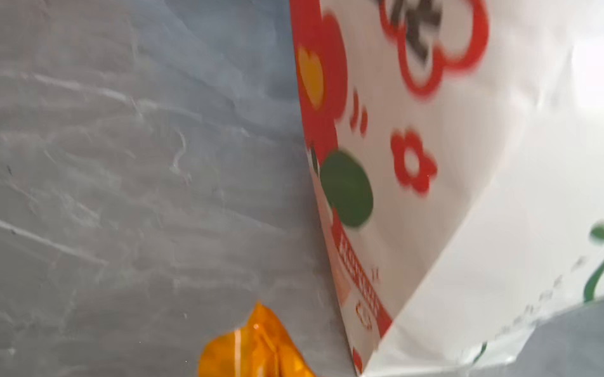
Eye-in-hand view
* **3D dist the spot at pixel (x=115, y=274) to the spot at pixel (x=377, y=335):** 7.3 inches
* **measured depth of the spot at pixel (x=83, y=309):** 11.1 inches
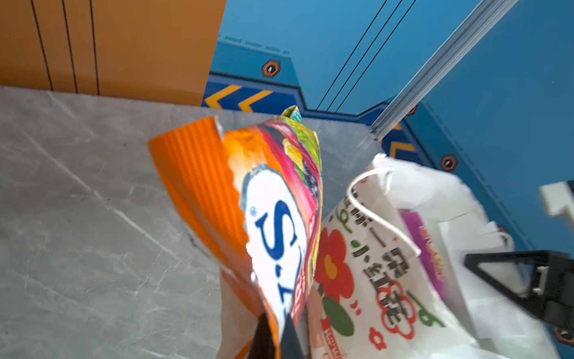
* **3D dist the spot at pixel (x=24, y=43) to the spot at pixel (x=382, y=151):** 33.4 inches
* **measured depth of the spot at pixel (x=378, y=139):** 36.9 inches
